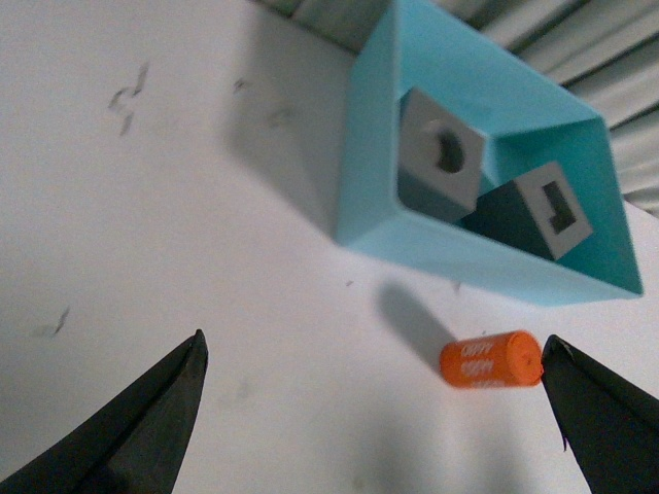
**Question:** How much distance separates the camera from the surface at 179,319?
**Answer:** 29.2 cm

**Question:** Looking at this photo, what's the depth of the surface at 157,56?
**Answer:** 34.5 cm

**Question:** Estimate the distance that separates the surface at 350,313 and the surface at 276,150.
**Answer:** 16.1 cm

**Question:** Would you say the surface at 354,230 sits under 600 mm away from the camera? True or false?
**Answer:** true

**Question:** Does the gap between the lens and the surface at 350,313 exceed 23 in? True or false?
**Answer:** false

